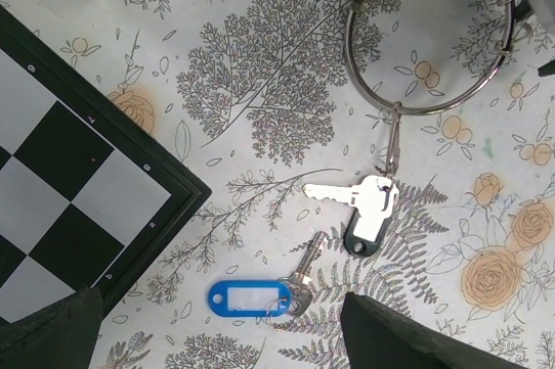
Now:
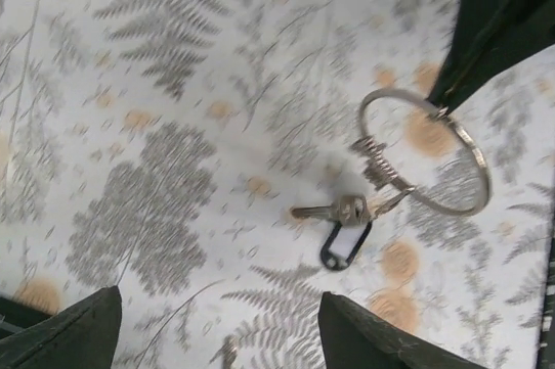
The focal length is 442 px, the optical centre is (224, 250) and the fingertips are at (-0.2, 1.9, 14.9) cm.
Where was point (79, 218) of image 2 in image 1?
[208, 30]
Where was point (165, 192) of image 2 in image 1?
[319, 38]
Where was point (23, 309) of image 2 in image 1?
[118, 118]
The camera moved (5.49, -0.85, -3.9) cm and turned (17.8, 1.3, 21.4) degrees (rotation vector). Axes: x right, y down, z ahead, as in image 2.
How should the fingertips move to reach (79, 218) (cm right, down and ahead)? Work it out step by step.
In image 1: (208, 30)
Lens distortion: small
With the camera's turn undone = (208, 30) rotated by (-17.8, -1.3, -21.4) degrees = (152, 200)
Shift in x = 152 - 79 = 73 px
Pixels from centre = 152 - 224 = -72 px
Depth = (focal length * move right - pixels from centre * move ahead) / shift = (442 * 5.49 - (-72) * (-3.9)) / 73 = (2426.58 - 280.8) / 73 = 2145.78 / 73 = 29.4 cm
Right of the camera = (x - centre x) * depth / focal length = (79 - 224) * 29.4 / 442 = -9.6 cm
Down from the camera = (y - centre y) * depth / focal length = (218 - 250) * 29.4 / 442 = -2.1 cm
From the fingertips = (right, down, depth) - fingertips = (-9.6, -2.1, 29.4) - (-0.2, 1.9, 14.9) = (-9.4, -4.0, 14.5) cm
Between the fingers? no
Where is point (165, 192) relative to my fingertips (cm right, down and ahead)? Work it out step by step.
In image 1: (319, 38)
Lens distortion: small
With the camera's turn undone = (319, 38) rotated by (-17.8, -1.3, -21.4) degrees = (248, 171)
Shift in x = 248 - 165 = 83 px
Pixels from centre = 248 - 224 = 24 px
Depth = (focal length * move right - pixels from centre * move ahead) / shift = (442 * 5.49 - 24 * (-3.9)) / 83 = (2426.58 - (-93.6)) / 83 = 2520.18 / 83 = 30.4 cm
Right of the camera = (x - centre x) * depth / focal length = (165 - 224) * 30.4 / 442 = -4.1 cm
Down from the camera = (y - centre y) * depth / focal length = (192 - 250) * 30.4 / 442 = -4.0 cm
From the fingertips = (right, down, depth) - fingertips = (-4.1, -4.0, 30.4) - (-0.2, 1.9, 14.9) = (-3.9, -5.9, 15.5) cm
Between the fingers? no
